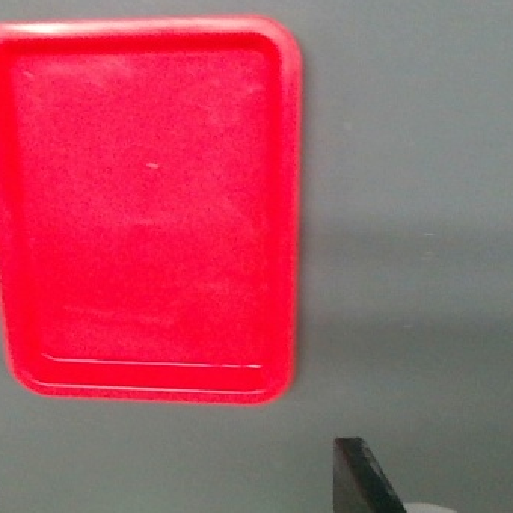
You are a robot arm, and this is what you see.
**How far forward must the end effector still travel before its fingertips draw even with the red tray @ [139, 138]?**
Around 0.346 m.

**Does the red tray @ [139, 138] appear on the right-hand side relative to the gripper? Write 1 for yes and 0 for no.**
0

